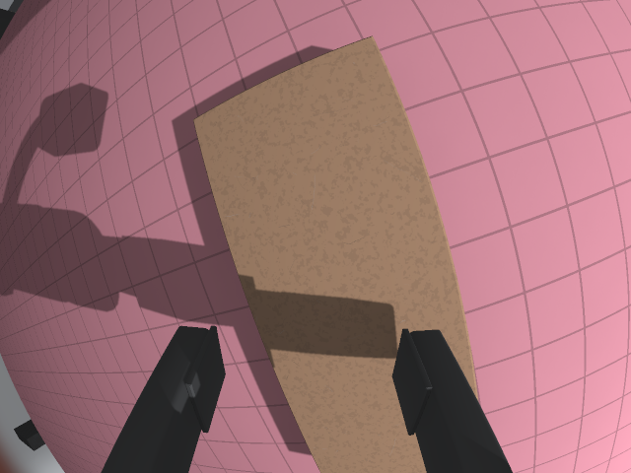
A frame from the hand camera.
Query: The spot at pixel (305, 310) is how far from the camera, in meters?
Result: 0.118 m
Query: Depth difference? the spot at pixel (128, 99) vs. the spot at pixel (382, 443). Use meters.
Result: 0.046 m
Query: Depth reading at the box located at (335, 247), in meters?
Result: 0.111 m
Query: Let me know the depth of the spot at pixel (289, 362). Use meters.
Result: 0.123 m
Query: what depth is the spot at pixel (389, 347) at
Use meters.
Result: 0.110 m
